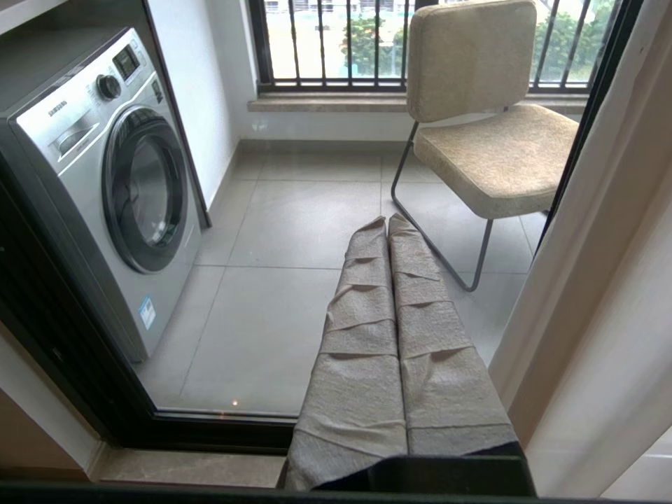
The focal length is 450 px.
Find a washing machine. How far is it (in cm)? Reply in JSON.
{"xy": [62, 86], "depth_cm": 97.5}
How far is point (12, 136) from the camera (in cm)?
86.3
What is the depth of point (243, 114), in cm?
209.3
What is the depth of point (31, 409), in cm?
91.0
